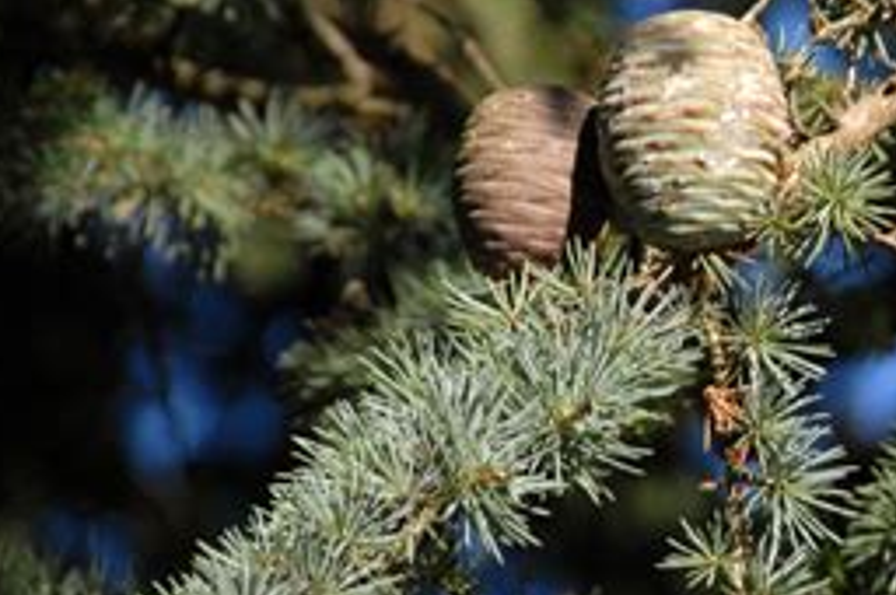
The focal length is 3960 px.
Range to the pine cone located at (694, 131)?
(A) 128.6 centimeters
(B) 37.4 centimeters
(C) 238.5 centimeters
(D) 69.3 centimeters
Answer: A
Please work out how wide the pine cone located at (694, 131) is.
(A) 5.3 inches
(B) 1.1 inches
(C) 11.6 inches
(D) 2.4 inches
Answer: D
